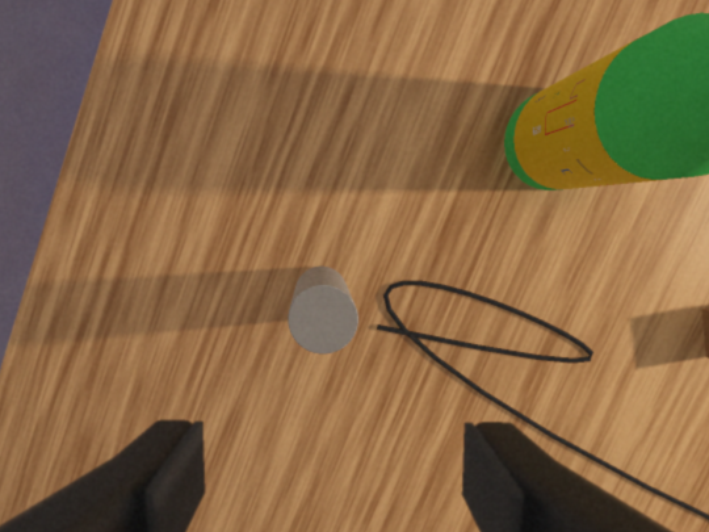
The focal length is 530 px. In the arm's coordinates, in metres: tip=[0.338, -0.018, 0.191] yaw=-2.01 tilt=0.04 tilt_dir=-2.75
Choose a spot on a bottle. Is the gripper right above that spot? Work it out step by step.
Bottle: pixel (638, 112)
Going straight down, the gripper lands at: (324, 341)
Offset right in the picture ≈ 0.105 m
Offset up in the picture ≈ 0.086 m
Picture right, in the arm's axes = (cos(yaw), sin(yaw)) = (cos(-2.01), sin(-2.01)) = (-0.425, -0.905)
Picture up, in the arm's axes = (-sin(yaw), cos(yaw)) = (0.905, -0.425)
Move = offset right × picture right + offset up × picture up = 0.105 × (-0.425, -0.905) + 0.086 × (0.905, -0.425) = (0.033, -0.132) m
New position = tip + move = (0.338, -0.018) + (0.033, -0.132) = (0.371, -0.150) m
Length of the move = √(0.033² + (-0.132)²) = 0.136 m
Lined up (within 0.02 m)? 0.136 ≥ 0.02, so no
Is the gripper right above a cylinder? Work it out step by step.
Cylinder: pixel (322, 311)
Going straight down, the gripper lands at: (324, 341)
Offset right in the picture ≈ -0.001 m
Offset up in the picture ≈ 0.012 m
Picture right, in the arm's axes = (cos(yaw), sin(yaw)) = (cos(-2.01), sin(-2.01)) = (-0.425, -0.905)
Picture up, in the arm's axes = (-sin(yaw), cos(yaw)) = (0.905, -0.425)
Move = offset right × picture right + offset up × picture up = -0.001 × (-0.425, -0.905) + 0.012 × (0.905, -0.425) = (0.011, -0.004) m
New position = tip + move = (0.338, -0.018) + (0.011, -0.004) = (0.349, -0.022) m
Length of the move = √(0.011² + (-0.004)²) = 0.012 m
Lined up (within 0.02 m)? 0.012 < 0.02, so yes
